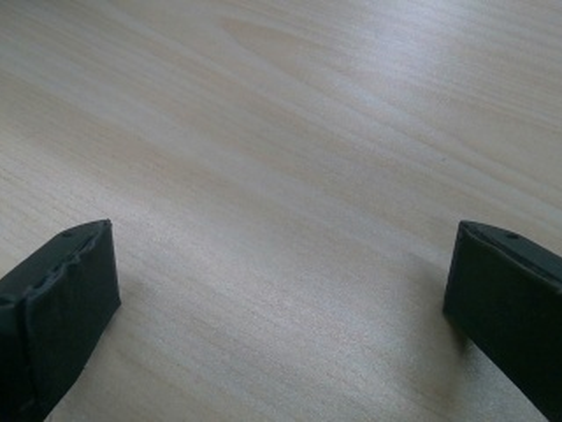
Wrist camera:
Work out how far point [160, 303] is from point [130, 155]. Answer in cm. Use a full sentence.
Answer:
The real-world distance between point [160, 303] and point [130, 155] is approximately 5.1 centimeters.
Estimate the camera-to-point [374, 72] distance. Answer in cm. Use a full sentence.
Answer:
The depth of point [374, 72] is 14.6 centimeters.
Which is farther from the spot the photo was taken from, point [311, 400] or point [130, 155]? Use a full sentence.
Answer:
Of point [311, 400] and point [130, 155], the more distant from the viewpoint is point [130, 155].
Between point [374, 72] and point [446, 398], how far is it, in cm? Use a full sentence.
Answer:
The segment joining point [446, 398] and point [374, 72] has a length of 10.9 centimeters.
